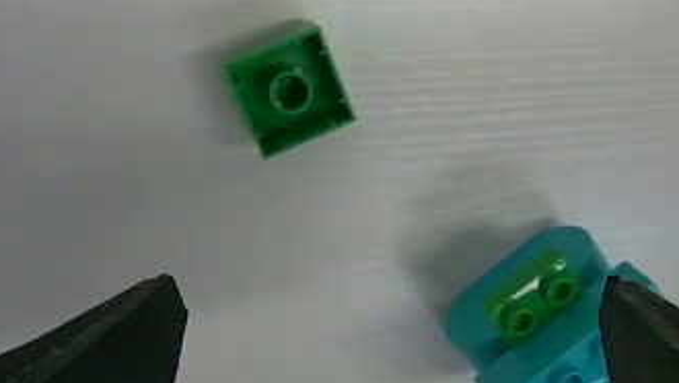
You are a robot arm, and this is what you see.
Query: If a scanner swept across the photo starting from its left edge, which would it reach first, the small green brick at (287, 87) or the cyan brick at (552, 349)? Answer in JSON.
Result: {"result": "the small green brick"}
Query: If the photo were rotated 90 degrees clockwise, which would be further left: the small green brick at (287, 87) or the cyan brick at (552, 349)? Answer in JSON.
Result: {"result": "the cyan brick"}
Query: If a spotlight crossed the photo starting at the right edge, would it light the cyan brick at (552, 349) after or before lighting the centre? Answer in JSON.
Result: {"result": "before"}
